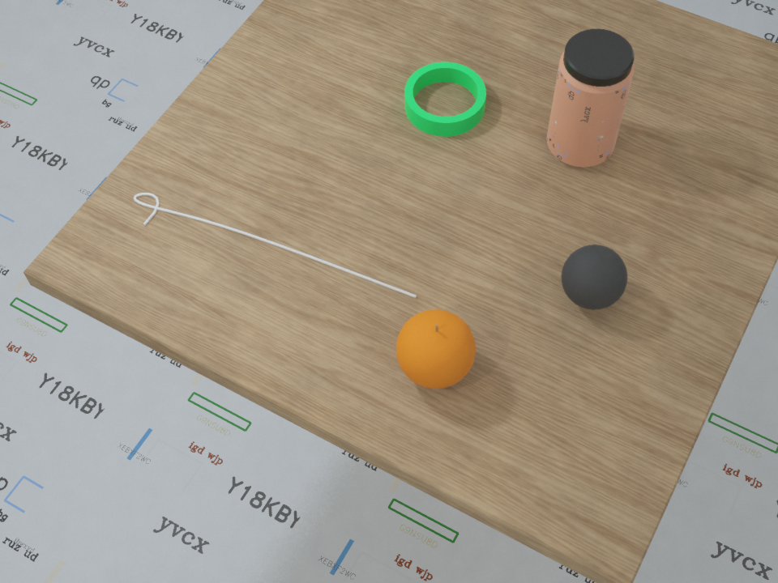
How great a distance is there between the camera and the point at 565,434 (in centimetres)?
102.9

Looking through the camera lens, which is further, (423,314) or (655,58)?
(655,58)

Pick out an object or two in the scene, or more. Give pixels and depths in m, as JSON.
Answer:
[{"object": "jar", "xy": [590, 97], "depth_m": 1.098}, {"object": "ball", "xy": [594, 277], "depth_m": 1.051}]

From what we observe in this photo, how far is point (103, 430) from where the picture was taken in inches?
70.57

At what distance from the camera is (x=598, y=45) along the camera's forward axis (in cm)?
110.0

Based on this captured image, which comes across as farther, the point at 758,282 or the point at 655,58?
the point at 655,58

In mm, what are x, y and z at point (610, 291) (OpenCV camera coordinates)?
(221, 0, 1056)

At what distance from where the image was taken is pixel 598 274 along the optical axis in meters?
1.051

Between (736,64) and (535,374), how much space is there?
0.501 metres

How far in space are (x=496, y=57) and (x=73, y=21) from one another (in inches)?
52.71

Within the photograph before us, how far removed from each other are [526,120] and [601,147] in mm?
110

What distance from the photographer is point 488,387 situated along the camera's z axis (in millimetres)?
1057

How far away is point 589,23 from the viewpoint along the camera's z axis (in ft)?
4.334

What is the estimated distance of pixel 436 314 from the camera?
3.359 feet

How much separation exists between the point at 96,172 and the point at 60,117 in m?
0.170

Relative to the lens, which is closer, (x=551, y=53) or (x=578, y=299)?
(x=578, y=299)

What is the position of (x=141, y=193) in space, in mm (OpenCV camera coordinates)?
(-278, -110, 1188)

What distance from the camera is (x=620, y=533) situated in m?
0.976
